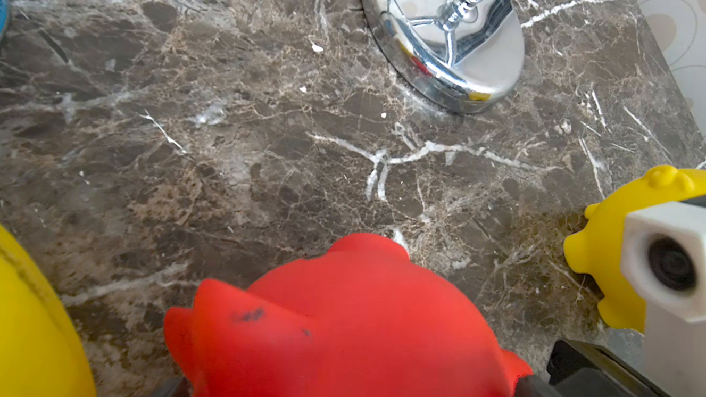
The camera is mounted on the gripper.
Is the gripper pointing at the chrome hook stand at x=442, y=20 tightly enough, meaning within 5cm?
No

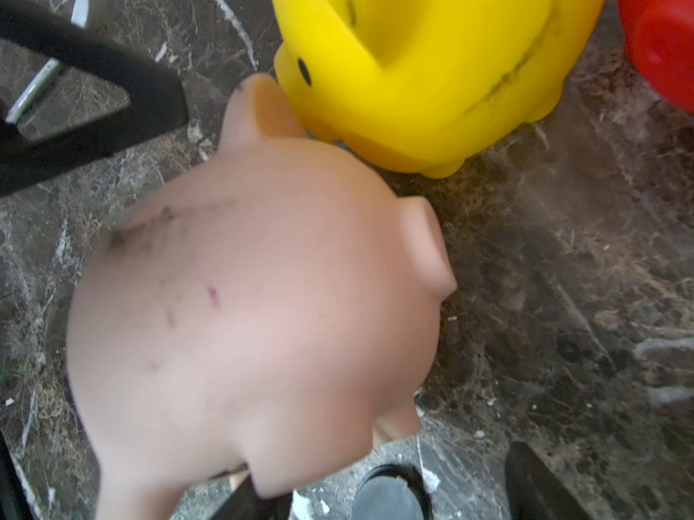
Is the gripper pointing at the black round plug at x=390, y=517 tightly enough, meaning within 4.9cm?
No

